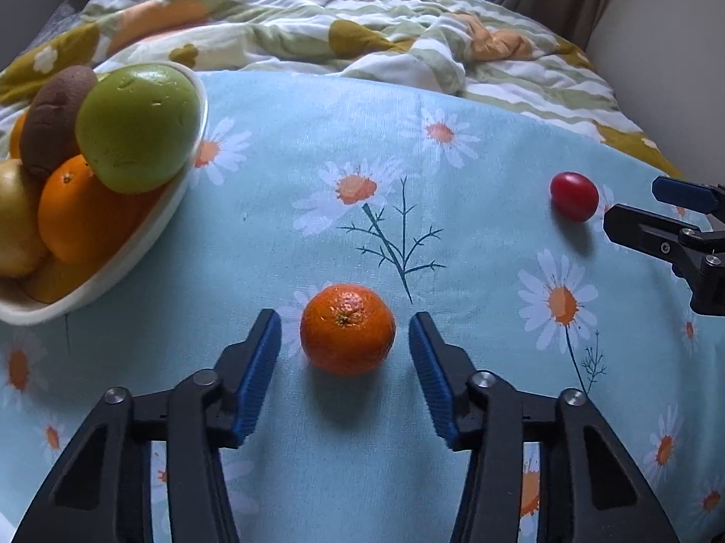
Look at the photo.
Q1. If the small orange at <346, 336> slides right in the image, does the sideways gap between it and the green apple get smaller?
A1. no

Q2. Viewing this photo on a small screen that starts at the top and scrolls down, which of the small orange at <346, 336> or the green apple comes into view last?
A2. the small orange

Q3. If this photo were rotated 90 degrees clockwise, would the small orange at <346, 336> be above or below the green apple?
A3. below

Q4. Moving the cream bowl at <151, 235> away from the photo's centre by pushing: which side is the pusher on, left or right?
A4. right

